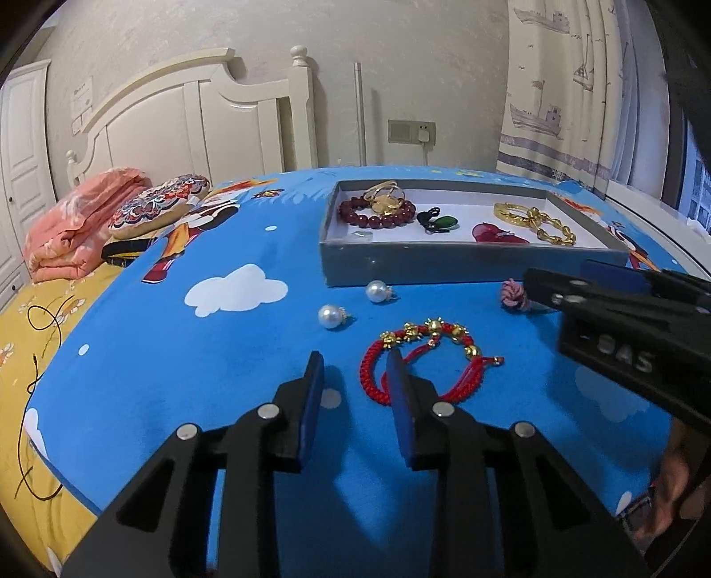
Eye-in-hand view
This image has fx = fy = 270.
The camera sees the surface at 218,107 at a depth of 76 cm.
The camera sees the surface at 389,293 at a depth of 17 cm.
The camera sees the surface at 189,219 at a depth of 32 cm.
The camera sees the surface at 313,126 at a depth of 83 cm.
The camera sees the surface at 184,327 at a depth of 16 cm.
